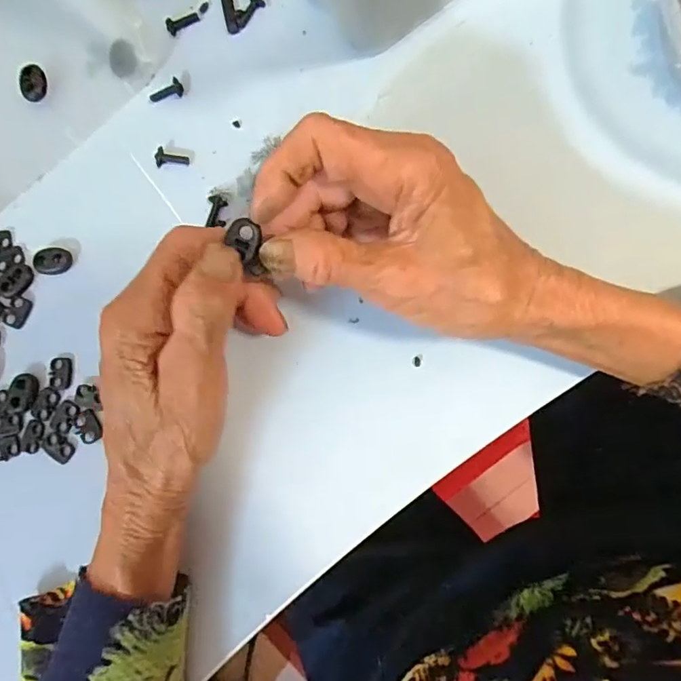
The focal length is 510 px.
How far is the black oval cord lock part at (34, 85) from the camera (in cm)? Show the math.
Endpoints: (33, 63), (33, 102)
True span ≈ 2.3 cm
Apparent span = 102 − 63 = 39 px
Depth = focal length × true span / apparent span = 510 × 2.3 / 39 = 30.1 cm
